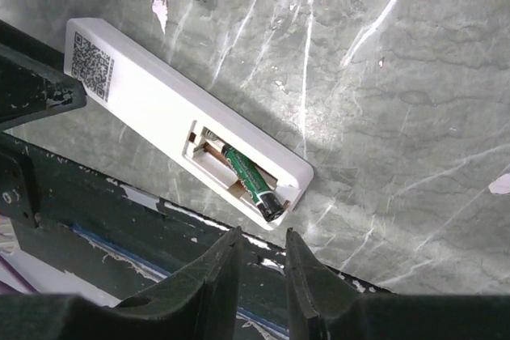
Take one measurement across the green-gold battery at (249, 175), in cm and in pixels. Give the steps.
Physical size ≈ 4.1 cm
Opposite edges: (230, 145), (276, 217)
Apparent size = √((276 - 230)² + (217 - 145)²) = 85 px
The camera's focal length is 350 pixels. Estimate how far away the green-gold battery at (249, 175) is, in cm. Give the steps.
Depth = focal length · physical size / apparent size = 350 · 4.1 / 85 = 16.9 cm
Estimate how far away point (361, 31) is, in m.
0.139
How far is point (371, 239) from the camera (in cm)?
17.5
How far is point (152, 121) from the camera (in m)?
0.179
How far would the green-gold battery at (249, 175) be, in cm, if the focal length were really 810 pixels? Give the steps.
Depth = focal length · physical size / apparent size = 810 · 4.1 / 85 = 39.1 cm
